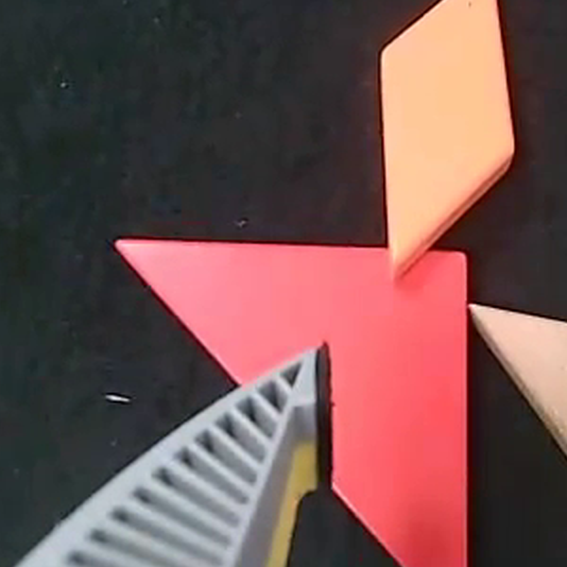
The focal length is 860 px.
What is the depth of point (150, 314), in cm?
17.0
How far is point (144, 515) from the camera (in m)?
0.092
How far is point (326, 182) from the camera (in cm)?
18.0
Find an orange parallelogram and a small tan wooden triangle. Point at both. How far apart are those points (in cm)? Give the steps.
Orange parallelogram: at (446, 118), depth ≈ 17.5 cm
Small tan wooden triangle: at (566, 369), depth ≈ 16.6 cm
Offset across the image ≈ 5.5 cm
Depth offset = 17.5 - 16.6 = 0.9 cm
Total distance = √(offset across the image² + depth offset²) = √(5.5² + 0.9²) = 5.6 cm
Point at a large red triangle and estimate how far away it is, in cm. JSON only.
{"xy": [358, 352], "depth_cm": 16.6}
